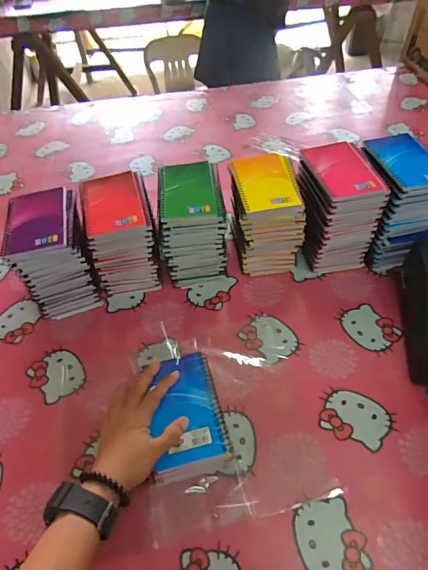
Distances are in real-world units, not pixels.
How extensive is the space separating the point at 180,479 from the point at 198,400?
0.313 ft

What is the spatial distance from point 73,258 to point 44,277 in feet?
0.18

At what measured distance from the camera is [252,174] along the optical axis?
579 mm

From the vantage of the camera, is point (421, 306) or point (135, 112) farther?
point (135, 112)

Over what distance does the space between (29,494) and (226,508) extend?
23.8 centimetres

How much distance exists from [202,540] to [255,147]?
80.2 cm

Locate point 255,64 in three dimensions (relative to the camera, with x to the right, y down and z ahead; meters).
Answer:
(0.199, -1.048, 1.760)

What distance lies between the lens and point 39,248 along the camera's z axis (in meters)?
0.51

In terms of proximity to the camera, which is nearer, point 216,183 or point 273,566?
point 273,566

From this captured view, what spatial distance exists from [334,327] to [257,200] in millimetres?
230

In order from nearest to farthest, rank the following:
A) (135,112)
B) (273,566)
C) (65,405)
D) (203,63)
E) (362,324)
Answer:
(273,566)
(65,405)
(362,324)
(135,112)
(203,63)

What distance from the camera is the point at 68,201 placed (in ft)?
1.86

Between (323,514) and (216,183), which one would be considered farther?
(216,183)

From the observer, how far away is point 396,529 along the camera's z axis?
1.355 ft

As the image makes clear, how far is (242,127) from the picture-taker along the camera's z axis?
3.140ft

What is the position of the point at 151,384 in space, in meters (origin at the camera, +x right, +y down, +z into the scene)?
(-0.077, 0.123, 0.459)

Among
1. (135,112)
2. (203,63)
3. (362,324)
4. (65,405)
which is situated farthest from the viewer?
(203,63)

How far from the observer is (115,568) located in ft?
1.29

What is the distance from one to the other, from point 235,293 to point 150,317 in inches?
5.70

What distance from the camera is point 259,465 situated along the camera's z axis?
458mm

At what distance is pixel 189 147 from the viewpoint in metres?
0.92

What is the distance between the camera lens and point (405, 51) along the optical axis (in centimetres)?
113.6

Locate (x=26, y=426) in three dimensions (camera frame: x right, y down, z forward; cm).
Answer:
(-25.3, 19.2, 50.1)
